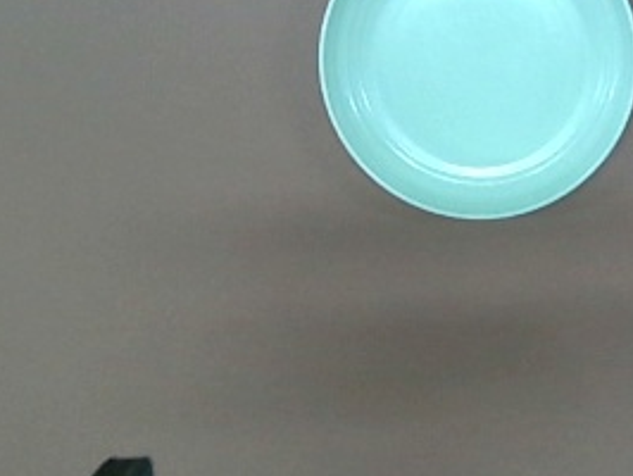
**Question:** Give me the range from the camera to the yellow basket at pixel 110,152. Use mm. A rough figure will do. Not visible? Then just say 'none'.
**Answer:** none

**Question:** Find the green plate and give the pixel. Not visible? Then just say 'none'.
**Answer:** 477,58

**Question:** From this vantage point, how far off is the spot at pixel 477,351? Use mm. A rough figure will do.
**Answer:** 624 mm

